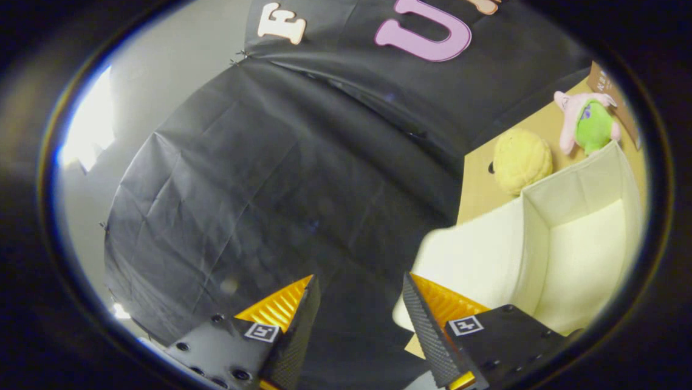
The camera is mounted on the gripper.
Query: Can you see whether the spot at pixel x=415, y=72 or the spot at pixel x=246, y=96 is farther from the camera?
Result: the spot at pixel x=246, y=96
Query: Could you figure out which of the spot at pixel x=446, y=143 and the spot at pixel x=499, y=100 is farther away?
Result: the spot at pixel x=446, y=143
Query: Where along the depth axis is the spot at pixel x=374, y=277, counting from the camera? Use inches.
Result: 25.9 inches
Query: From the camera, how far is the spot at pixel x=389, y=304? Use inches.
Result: 25.1 inches
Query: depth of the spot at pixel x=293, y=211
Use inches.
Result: 26.5 inches
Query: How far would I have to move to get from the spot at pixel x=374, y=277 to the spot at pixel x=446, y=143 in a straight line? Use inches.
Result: 28.4 inches
